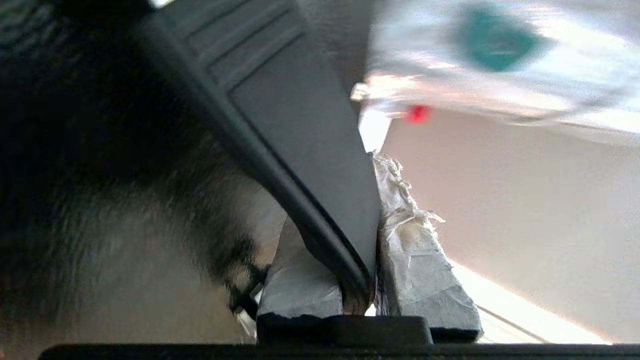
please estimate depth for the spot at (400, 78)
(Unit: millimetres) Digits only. 344
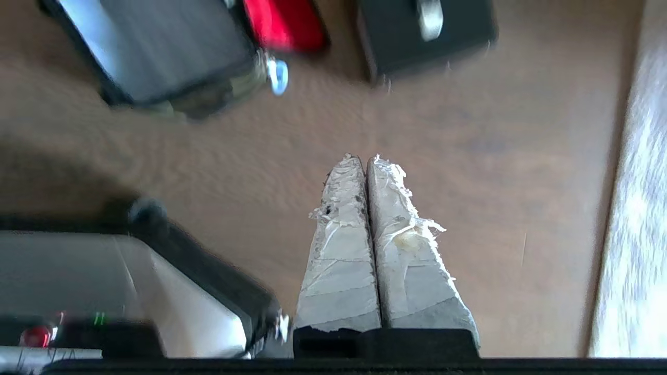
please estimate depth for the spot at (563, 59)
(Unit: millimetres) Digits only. 568
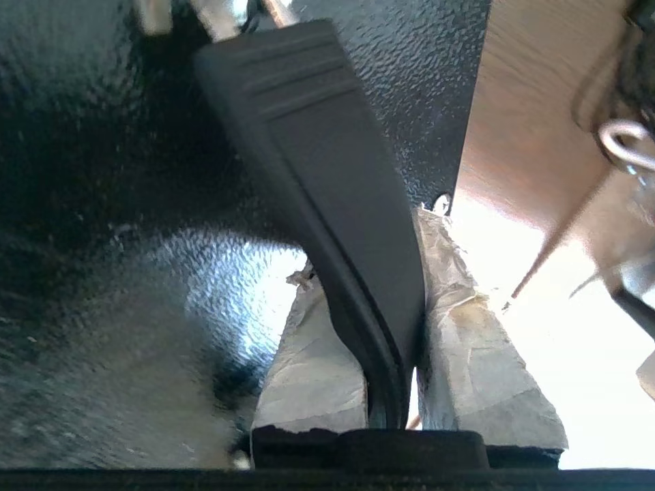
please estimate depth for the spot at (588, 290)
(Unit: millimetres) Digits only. 817
